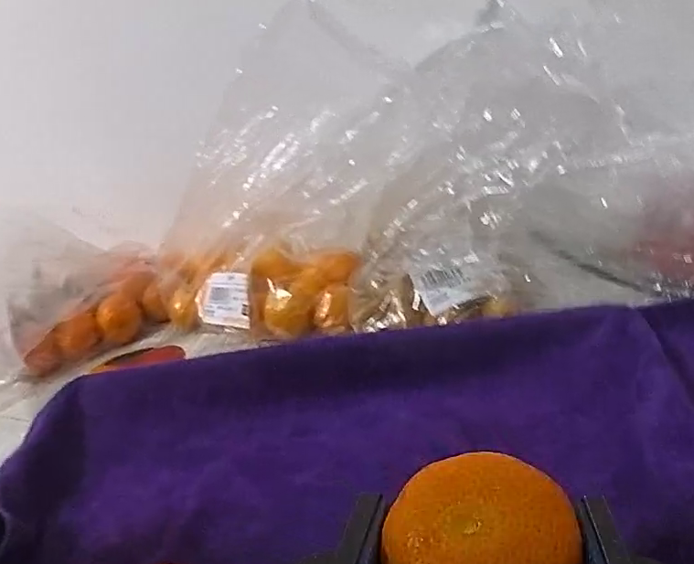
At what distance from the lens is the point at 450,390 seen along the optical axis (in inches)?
10.47

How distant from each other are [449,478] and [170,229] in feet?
1.30

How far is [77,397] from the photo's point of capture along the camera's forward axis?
31.0cm

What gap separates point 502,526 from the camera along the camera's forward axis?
8.5 cm

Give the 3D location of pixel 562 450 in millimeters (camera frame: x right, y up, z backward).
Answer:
(89, -70, -215)

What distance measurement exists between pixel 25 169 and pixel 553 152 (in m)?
0.51

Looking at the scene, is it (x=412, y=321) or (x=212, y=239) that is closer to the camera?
(x=412, y=321)

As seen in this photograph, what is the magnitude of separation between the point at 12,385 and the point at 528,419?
42.7cm

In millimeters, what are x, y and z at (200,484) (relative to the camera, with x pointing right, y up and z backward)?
(-75, -94, -256)

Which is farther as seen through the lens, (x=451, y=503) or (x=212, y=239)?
(x=212, y=239)

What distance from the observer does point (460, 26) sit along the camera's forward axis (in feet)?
1.22

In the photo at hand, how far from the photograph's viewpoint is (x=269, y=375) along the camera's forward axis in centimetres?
29.3

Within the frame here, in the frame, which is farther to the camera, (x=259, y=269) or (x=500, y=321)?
(x=259, y=269)

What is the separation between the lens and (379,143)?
1.205 feet

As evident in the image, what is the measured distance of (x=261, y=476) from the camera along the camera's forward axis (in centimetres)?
25.2

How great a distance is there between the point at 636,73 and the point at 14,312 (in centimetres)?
43.1

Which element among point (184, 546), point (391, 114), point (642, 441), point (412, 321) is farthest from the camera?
point (391, 114)

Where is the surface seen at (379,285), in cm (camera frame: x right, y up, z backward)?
(2.0, -0.2, -33.9)

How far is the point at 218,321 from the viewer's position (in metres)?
0.40

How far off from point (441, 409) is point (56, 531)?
0.21m

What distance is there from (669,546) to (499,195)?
0.20 meters

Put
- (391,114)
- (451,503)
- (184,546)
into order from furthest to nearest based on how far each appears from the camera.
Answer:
(391,114)
(184,546)
(451,503)

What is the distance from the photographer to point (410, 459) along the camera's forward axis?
0.776 ft
